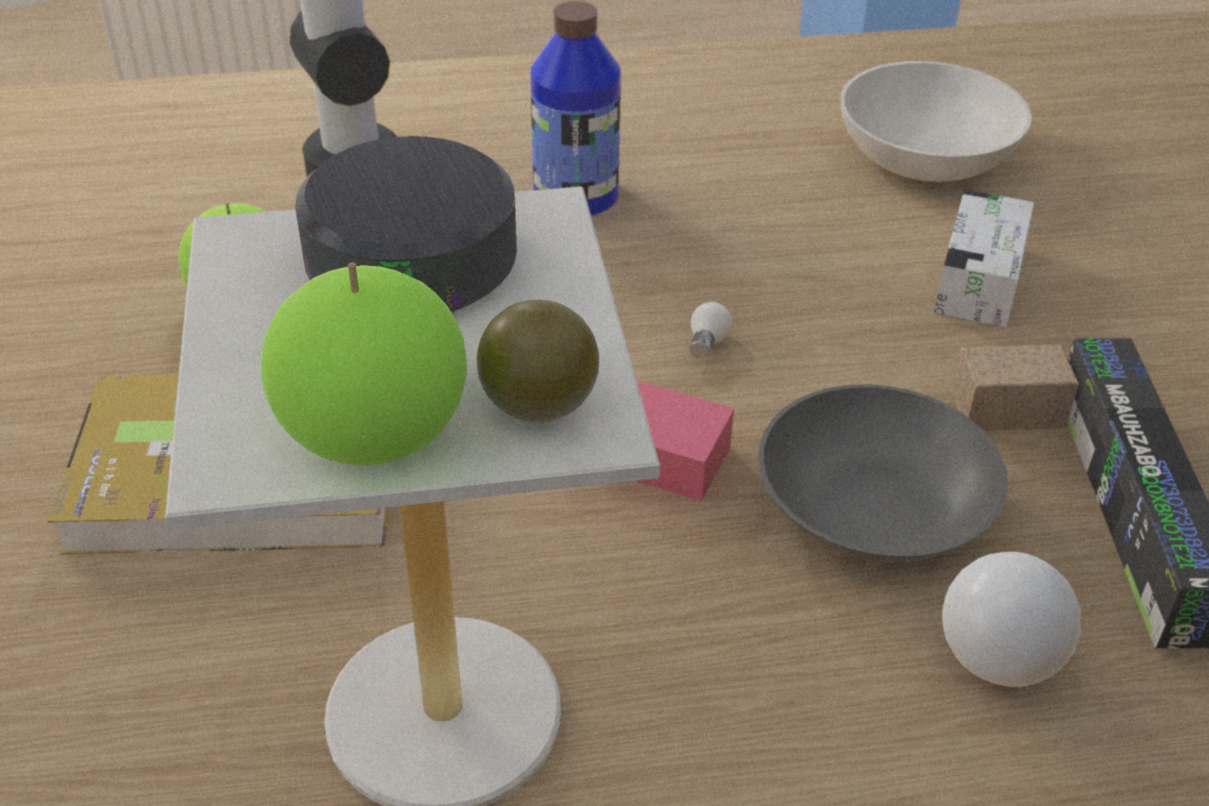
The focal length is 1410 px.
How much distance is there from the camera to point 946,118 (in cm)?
112.4

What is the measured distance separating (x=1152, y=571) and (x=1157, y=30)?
2.315 ft

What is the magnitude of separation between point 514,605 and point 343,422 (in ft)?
1.08

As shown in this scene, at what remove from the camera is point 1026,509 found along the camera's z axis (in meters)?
0.81

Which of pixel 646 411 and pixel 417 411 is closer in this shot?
pixel 417 411

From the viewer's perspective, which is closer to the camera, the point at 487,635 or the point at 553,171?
the point at 487,635

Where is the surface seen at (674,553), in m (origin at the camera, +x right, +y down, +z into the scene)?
(0.039, 0.084, 0.785)

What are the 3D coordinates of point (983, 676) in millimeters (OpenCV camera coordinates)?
(187, 135, 698)

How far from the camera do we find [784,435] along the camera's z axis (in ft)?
2.70

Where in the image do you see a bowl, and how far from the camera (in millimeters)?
(882,472), 830 millimeters

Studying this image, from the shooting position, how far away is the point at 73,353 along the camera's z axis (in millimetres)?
910

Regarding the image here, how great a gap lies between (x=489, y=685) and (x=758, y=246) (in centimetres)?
42.7

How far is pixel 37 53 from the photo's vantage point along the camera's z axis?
299.4cm

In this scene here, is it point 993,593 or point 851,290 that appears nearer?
point 993,593

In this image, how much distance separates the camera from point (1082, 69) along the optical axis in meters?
1.21

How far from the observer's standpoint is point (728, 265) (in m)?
0.99

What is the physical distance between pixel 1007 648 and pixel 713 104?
2.003ft

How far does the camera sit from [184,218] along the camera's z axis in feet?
3.37
